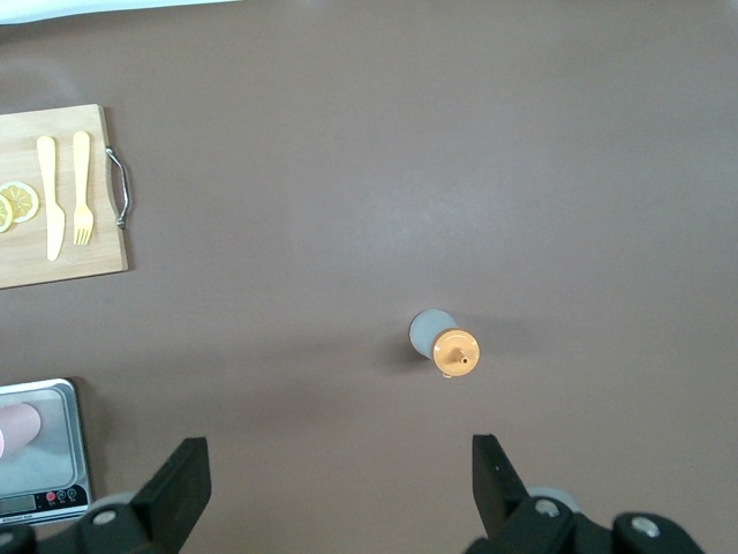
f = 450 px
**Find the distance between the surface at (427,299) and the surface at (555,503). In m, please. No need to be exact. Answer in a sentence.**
The estimated distance from the surface at (555,503) to the surface at (427,299) is 0.56 m.

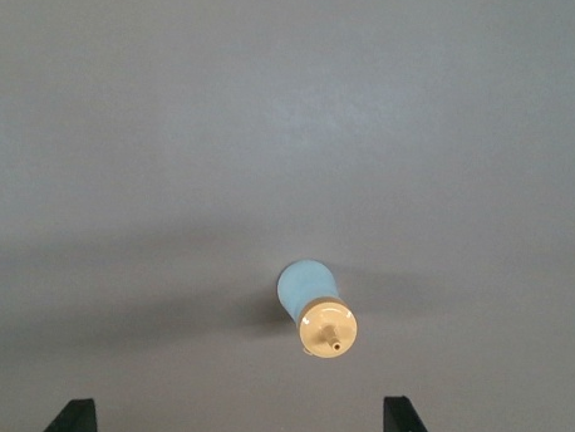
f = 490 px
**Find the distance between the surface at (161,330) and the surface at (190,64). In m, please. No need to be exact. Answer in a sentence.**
The estimated distance from the surface at (190,64) to the surface at (161,330) is 0.32 m.

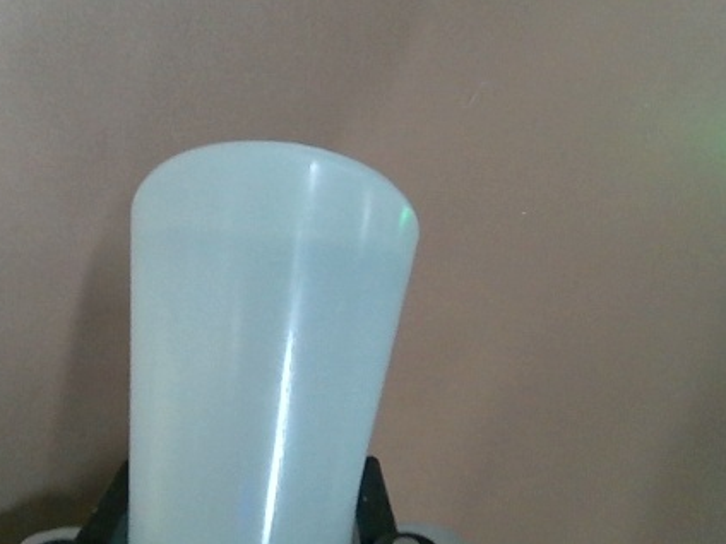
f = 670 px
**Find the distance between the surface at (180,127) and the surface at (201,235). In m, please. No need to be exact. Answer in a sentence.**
The estimated distance from the surface at (201,235) to the surface at (180,127) is 0.12 m.

